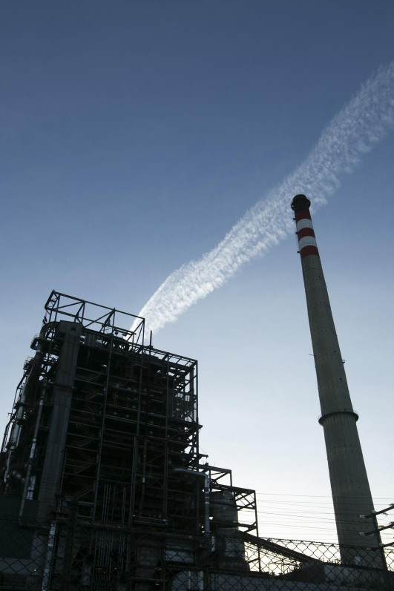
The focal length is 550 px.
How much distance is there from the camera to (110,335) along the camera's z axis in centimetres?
4787

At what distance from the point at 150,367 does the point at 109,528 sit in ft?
143

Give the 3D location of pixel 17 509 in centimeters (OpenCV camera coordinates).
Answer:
(-1139, 1363, 3445)

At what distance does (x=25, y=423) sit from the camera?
141 ft

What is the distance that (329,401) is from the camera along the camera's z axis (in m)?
48.7

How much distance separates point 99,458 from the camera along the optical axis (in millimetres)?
40199

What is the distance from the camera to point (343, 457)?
45497 mm

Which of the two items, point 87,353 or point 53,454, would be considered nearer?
point 53,454

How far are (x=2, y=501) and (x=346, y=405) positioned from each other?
96.0ft

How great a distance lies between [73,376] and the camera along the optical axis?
142 feet

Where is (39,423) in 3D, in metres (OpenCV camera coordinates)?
(-11.53, 9.45, 40.06)

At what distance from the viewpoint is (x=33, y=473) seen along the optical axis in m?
38.1

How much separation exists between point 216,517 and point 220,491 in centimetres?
231

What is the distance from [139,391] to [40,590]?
36669mm

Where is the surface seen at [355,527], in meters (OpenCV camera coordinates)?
(12.39, 18.24, 42.31)

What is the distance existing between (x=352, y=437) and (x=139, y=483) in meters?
18.7

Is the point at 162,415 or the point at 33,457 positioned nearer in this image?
the point at 33,457

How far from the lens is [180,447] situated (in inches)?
1821

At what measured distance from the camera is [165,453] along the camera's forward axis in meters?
43.4

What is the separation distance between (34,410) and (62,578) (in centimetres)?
3854
